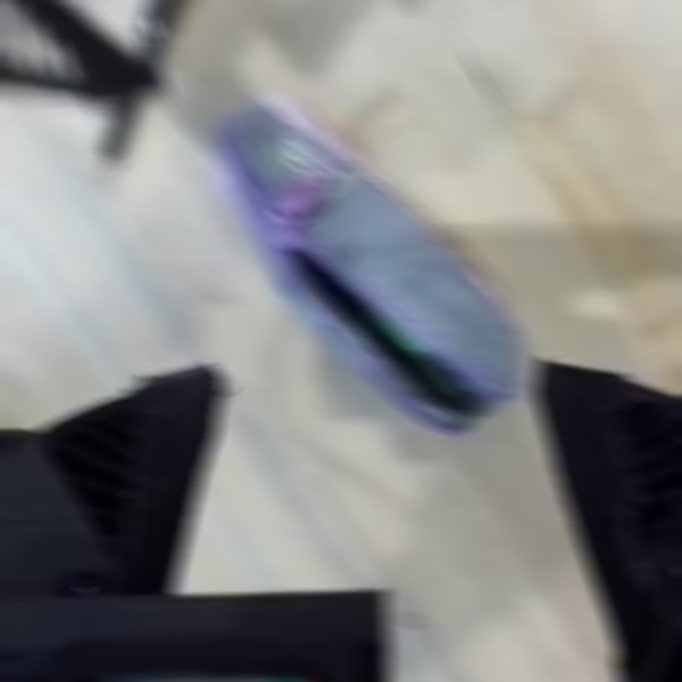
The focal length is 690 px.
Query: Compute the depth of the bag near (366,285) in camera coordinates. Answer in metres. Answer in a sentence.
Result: From the viewpoint of this photo, the bag near (366,285) is 0.342 m away.
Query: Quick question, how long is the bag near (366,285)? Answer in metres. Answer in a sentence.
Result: Judging from the image, the bag near (366,285) is about 0.208 m long.
